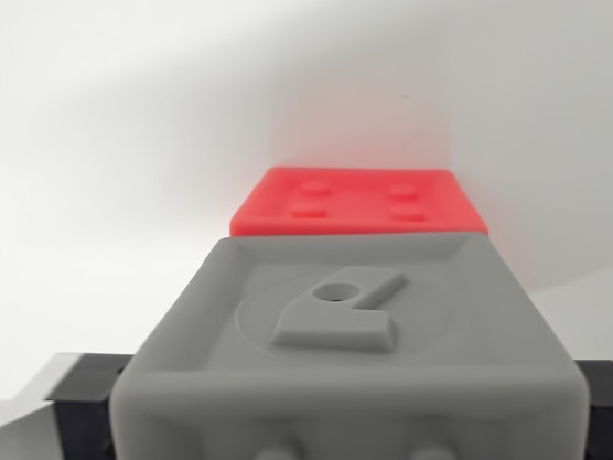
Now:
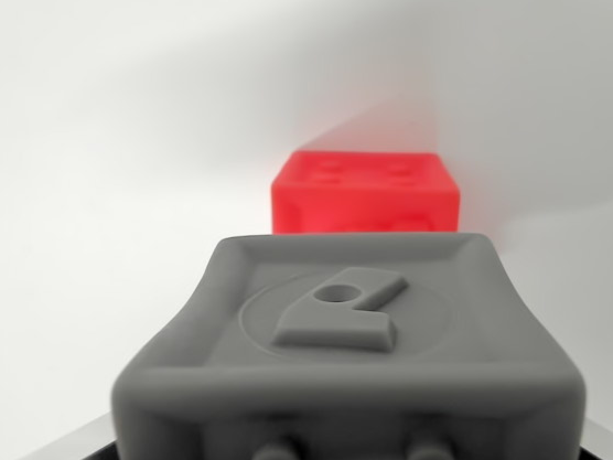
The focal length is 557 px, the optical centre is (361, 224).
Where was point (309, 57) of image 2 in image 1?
[288, 51]
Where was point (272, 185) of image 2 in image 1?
[236, 218]
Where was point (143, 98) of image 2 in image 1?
[83, 103]
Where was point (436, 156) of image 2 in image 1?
[447, 172]
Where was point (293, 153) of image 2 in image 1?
[269, 170]
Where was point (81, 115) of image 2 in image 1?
[6, 124]
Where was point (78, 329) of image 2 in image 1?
[13, 383]
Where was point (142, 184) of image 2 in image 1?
[85, 209]
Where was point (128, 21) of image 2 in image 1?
[61, 7]
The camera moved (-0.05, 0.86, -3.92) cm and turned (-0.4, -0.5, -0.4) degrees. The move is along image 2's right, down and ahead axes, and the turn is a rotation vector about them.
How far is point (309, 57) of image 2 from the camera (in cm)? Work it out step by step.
Match in image 1: (288, 51)
Lens distortion: small
With the camera's turn undone = (288, 51) rotated by (0.4, 0.5, 0.4) degrees = (294, 46)
Parallax in x = 294 − 309 = -15 px
Pixels from centre = 294 − 361 = -67 px
Depth = (focal length × move right − pixels from centre × move ahead) / parallax = (557 × (-0.05) − (-67) × (-3.92)) / (-15) = (-27.85 − 262.64) / (-15) = -290.49 / (-15) = 19.4 cm
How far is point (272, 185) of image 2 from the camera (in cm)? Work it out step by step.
Match in image 1: (236, 218)
Lens distortion: small
With the camera's turn undone = (236, 218) rotated by (0.4, 0.5, 0.4) degrees = (241, 213)
Parallax in x = 241 − 272 = -31 px
Pixels from centre = 241 − 361 = -120 px
Depth = (focal length × move right − pixels from centre × move ahead) / parallax = (557 × (-0.05) − (-120) × (-3.92)) / (-31) = (-27.85 − 470.4) / (-31) = -498.25 / (-31) = 16.1 cm
